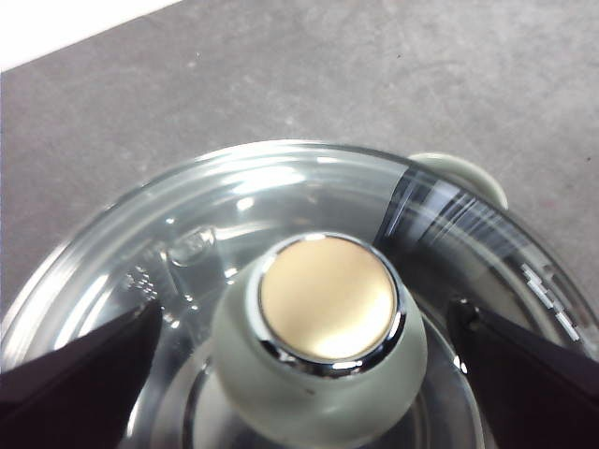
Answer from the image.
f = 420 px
Not the pixel distance, the real one: how far is pixel [405, 209] from pixel [466, 137]? Round it.
Answer: 0.26 metres
which one is more distant pixel [7, 75] or pixel [201, 247]
Answer: pixel [7, 75]
Compare the depth of pixel [269, 275] and pixel [466, 137]. Which is farther?
Answer: pixel [466, 137]
quick q: pixel [315, 234] under 0.1 metres from the cam? Answer yes or no.
Answer: no
What's the camera depth reading for pixel [405, 209]? Round it.
Answer: 0.23 metres
What's the camera's distance to pixel [51, 72]? Round it.
Answer: 0.49 metres
